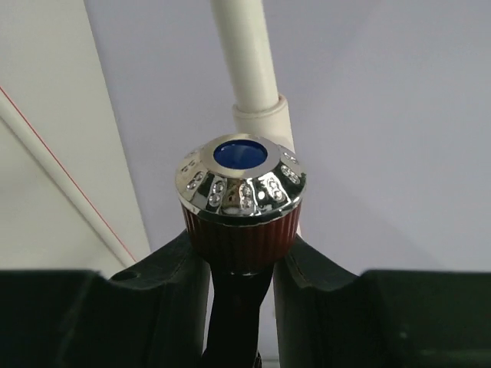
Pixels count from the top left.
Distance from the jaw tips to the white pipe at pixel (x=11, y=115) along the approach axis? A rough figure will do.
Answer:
0.26 m.
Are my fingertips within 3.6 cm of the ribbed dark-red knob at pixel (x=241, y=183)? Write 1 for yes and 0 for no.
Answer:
0
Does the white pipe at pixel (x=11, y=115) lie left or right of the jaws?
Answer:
Looks like left.
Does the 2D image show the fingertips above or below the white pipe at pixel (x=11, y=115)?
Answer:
In the 2D image, the fingertips are below the white pipe at pixel (x=11, y=115).
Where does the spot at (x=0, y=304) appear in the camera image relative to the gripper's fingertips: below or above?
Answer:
In the camera image, the spot at (x=0, y=304) is below the gripper's fingertips.
